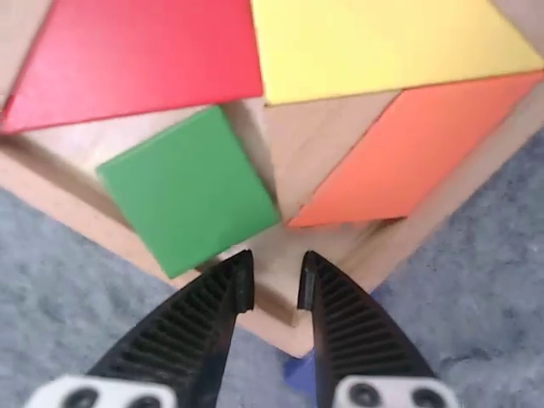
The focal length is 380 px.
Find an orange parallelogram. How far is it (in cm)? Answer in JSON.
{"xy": [408, 153], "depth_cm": 11.2}
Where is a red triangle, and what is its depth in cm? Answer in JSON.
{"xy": [135, 59], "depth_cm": 10.7}
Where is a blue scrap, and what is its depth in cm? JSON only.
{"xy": [297, 369], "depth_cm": 14.4}
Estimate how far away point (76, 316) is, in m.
0.141
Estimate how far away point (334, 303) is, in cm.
10.2
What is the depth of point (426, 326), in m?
0.145
